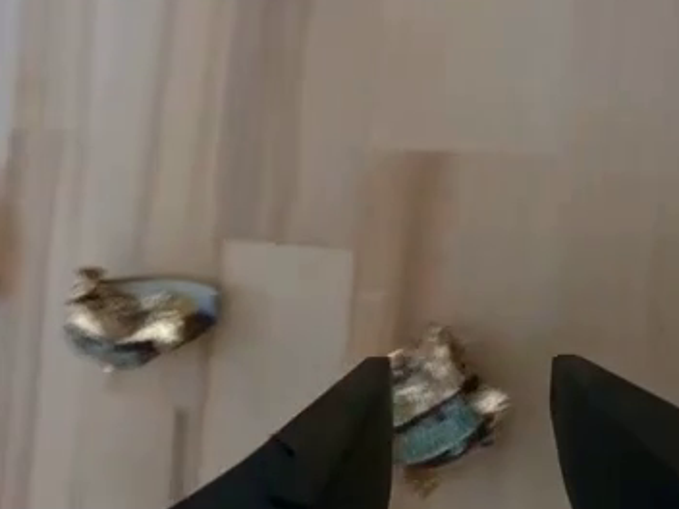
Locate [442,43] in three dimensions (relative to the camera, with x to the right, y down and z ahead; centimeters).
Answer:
(2.6, -5.2, 15.3)

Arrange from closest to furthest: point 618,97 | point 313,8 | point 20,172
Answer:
1. point 618,97
2. point 313,8
3. point 20,172

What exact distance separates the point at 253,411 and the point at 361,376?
0.086m

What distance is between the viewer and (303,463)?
0.223 ft

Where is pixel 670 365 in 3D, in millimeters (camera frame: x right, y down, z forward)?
(70, 23, 124)

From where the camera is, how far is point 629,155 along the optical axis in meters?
0.130

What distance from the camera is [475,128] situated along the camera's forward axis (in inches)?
5.81

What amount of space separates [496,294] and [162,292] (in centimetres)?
9.7

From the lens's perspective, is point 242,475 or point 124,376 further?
point 124,376

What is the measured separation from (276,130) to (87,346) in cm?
7.9

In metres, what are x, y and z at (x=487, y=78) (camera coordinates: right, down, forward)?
(0.035, -0.042, 0.147)

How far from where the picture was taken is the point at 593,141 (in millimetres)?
134

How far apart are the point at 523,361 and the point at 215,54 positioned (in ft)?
0.403

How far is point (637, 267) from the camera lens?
5.04 inches

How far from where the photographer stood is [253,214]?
6.98 inches

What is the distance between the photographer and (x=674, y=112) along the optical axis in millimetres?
126

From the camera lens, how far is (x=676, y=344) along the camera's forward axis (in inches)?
4.85

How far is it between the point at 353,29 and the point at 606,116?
0.069 m

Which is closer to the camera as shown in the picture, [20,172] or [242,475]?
[242,475]

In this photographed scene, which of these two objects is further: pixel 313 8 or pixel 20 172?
pixel 20 172

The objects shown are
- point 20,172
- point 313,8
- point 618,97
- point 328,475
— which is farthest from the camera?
point 20,172

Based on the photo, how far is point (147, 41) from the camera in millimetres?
200

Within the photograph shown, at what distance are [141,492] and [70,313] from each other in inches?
2.28
